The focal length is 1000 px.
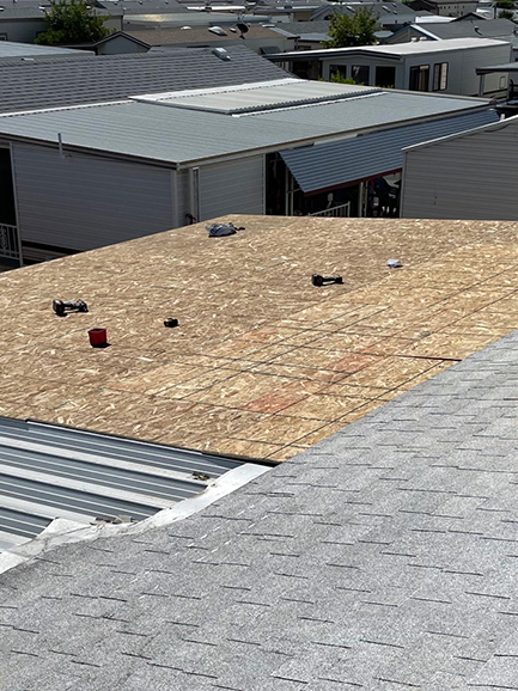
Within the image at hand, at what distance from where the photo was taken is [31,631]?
510cm

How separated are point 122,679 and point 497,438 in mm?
3107

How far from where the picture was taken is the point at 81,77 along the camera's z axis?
3670cm

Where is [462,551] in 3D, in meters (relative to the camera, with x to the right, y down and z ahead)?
(0.99, 1.00, 4.80)

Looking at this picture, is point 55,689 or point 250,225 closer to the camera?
point 55,689

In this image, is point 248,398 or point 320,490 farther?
point 248,398

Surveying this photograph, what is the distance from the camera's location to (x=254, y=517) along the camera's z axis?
19.8 feet

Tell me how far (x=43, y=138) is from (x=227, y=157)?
5.23 metres

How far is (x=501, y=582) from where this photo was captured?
4379 millimetres

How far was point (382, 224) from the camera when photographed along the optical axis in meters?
17.7

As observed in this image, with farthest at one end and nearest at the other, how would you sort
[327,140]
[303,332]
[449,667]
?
[327,140] → [303,332] → [449,667]

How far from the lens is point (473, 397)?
759 cm

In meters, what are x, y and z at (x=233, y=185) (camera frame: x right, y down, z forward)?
(-0.68, -4.23, 27.34)

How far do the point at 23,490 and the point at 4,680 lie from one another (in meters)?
3.14

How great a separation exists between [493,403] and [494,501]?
199 cm

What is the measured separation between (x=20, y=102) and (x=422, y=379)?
27.5m

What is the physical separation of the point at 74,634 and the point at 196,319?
723cm

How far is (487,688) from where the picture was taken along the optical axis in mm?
3530

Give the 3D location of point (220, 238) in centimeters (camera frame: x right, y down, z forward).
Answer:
(-67, -183, 1763)

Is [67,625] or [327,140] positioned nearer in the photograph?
[67,625]

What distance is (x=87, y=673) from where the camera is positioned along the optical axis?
448cm

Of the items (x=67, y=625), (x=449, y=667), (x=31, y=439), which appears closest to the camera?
(x=449, y=667)

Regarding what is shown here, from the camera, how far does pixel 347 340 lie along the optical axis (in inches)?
413
